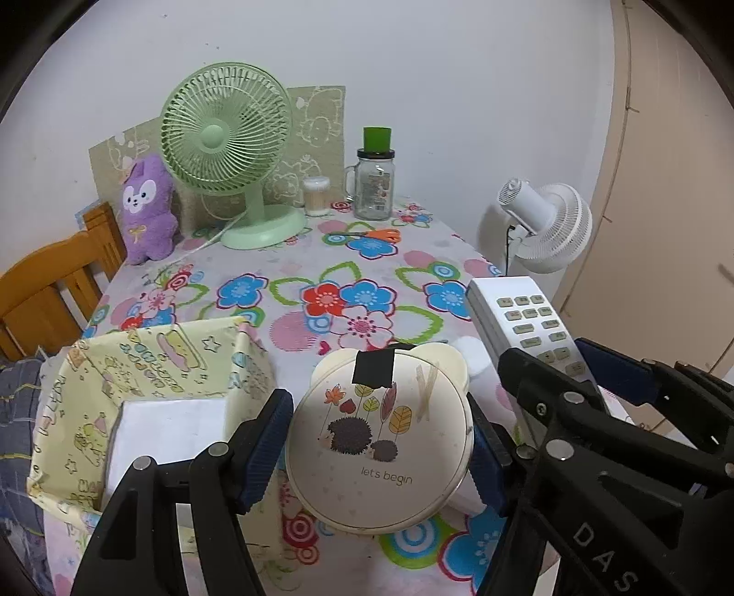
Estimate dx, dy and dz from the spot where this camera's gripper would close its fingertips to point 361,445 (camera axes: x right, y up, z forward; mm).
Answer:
(-3, -9, -38)

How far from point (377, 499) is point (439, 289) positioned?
325 mm

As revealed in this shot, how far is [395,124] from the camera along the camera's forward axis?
1.764 ft

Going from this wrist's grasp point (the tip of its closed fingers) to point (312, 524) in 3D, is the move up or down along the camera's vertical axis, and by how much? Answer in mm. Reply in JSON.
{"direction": "down", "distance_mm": 116}

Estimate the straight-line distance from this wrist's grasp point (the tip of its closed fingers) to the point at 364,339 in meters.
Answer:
0.17

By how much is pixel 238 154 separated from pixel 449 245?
376 millimetres

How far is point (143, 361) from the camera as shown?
0.18 metres

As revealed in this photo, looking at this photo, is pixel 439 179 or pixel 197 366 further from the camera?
pixel 439 179

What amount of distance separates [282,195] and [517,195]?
56.6 centimetres

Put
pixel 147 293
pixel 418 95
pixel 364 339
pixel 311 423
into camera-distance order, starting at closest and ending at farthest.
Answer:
pixel 311 423, pixel 364 339, pixel 147 293, pixel 418 95

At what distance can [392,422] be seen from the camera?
0.10 m

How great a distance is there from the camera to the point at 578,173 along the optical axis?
0.77m

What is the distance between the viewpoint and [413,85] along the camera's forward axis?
0.47 m

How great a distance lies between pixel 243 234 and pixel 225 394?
0.33 meters

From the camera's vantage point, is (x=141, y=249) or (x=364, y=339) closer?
(x=364, y=339)

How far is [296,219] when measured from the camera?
0.50 meters

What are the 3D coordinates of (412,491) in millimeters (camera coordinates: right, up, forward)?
(13, -55, 77)

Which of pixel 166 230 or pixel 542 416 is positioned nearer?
pixel 542 416

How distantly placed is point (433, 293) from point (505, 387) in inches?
10.48

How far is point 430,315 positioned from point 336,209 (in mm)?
370

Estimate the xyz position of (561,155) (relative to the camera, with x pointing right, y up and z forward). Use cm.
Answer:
(67.8, 58.5, 69.7)

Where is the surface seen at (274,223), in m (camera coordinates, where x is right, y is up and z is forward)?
(-0.176, 0.178, 0.478)

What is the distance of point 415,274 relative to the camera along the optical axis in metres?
0.40

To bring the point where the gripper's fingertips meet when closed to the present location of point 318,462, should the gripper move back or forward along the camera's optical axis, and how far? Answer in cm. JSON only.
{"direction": "back", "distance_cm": 3.7}

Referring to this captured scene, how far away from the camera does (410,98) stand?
49.9 centimetres

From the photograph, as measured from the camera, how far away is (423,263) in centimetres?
42.3

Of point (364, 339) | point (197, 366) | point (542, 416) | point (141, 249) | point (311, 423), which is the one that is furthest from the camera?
point (141, 249)
